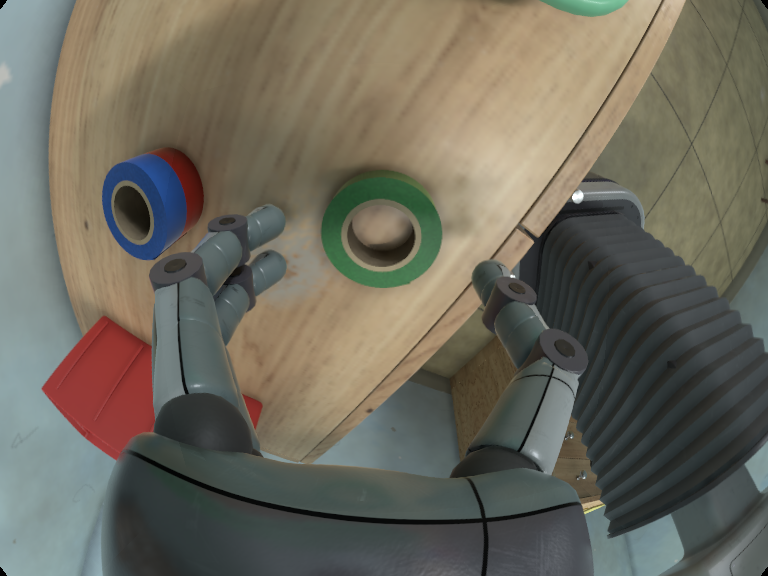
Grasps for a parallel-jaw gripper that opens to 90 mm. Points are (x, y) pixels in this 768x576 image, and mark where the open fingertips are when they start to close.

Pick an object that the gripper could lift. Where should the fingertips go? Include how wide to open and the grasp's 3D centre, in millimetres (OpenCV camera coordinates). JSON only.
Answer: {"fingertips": [[141, 139], [186, 252]], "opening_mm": 85, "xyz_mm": [-143, -58, 138]}

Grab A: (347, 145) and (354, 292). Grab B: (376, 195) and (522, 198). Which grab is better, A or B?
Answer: A

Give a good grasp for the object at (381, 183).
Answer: [[308, 218], [455, 236]]

